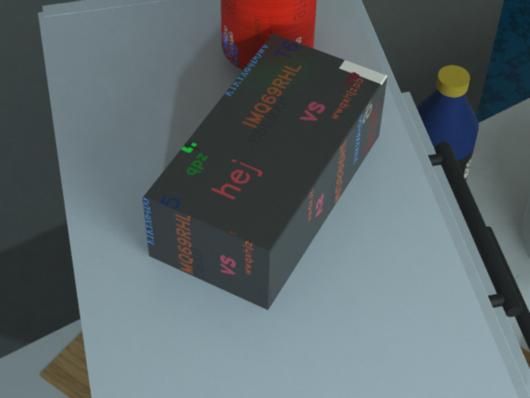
Tell me: point <489, 214> or point <345, 70>, which is nearer the camera?
point <345, 70>
The box near <265, 169> vs point <476, 125>, which is nearer the lens?
the box near <265, 169>
Order point <487, 132> and point <459, 141> by distance to the camera: which is closest?
point <459, 141>
What's the depth of point <28, 196> in this frame?
133.3 cm
What's the camera's distance to point <483, 100>?
225.0 cm
How far is point <489, 214> from the box near <265, 169>?
66.2 cm
Kindly provide the distance between point <483, 100> and point <487, 132>.
100.9 cm
